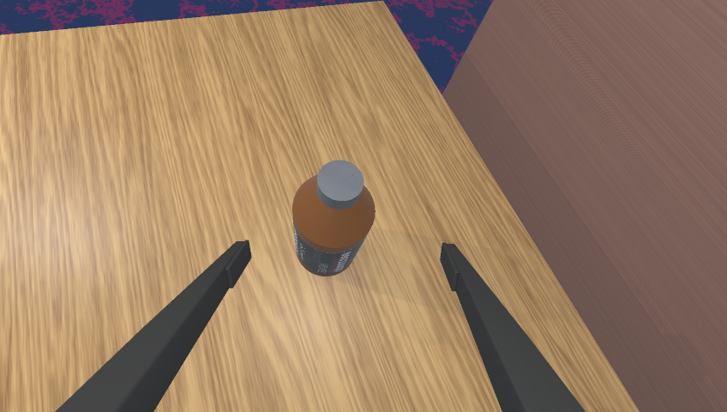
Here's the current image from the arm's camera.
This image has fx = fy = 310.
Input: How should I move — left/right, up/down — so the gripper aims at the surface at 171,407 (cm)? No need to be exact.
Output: left: 15 / down: 17
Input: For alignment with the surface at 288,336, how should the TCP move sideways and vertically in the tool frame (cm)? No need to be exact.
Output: left: 6 / down: 14
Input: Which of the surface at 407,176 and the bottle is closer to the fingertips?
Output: bottle
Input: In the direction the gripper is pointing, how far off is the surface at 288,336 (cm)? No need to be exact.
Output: 8
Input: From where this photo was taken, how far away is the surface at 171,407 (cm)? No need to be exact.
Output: 25
